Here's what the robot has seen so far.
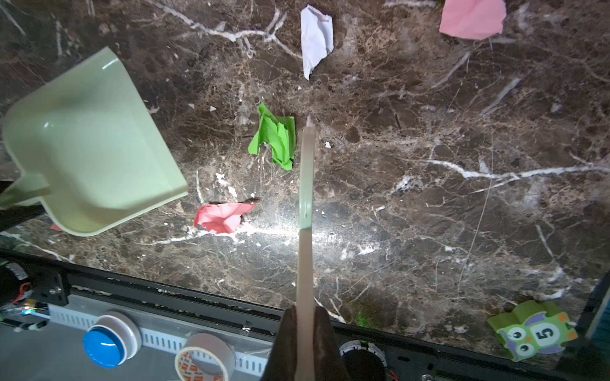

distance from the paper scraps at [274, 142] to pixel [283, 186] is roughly 5 centimeters
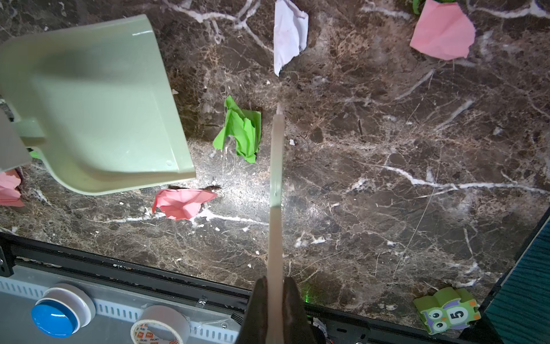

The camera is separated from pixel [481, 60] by 19 centimeters.
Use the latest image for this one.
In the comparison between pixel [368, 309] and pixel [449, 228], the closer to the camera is pixel [449, 228].
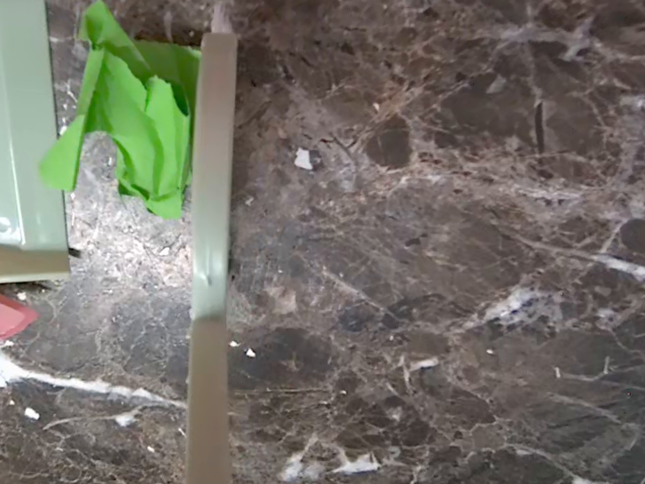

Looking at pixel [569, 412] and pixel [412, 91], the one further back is pixel [569, 412].
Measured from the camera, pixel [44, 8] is 18 centimeters away.
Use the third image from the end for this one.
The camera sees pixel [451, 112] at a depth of 22 centimeters.
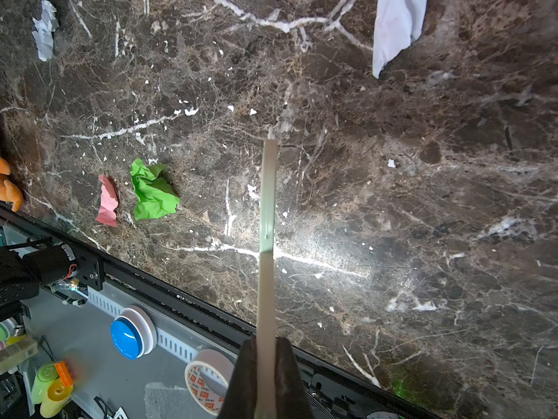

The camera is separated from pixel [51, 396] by 55 centimeters.
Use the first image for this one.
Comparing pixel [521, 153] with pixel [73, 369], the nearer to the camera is pixel [521, 153].
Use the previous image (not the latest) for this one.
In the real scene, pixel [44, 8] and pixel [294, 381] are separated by 16 centimeters, point to point.
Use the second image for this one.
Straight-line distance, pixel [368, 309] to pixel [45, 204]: 52 centimeters.
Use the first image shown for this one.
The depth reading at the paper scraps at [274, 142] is 25 centimeters.
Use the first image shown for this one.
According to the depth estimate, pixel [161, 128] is 28 centimeters from the camera.
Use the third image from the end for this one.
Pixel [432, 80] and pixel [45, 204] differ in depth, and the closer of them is pixel [432, 80].
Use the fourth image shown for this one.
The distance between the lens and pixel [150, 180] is 30 centimeters.
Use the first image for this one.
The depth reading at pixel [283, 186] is 27 centimeters.
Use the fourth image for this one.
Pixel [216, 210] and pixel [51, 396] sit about 72 centimeters from each other.
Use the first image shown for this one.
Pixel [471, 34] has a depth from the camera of 20 centimeters.
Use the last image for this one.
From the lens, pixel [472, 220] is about 21 centimeters away.
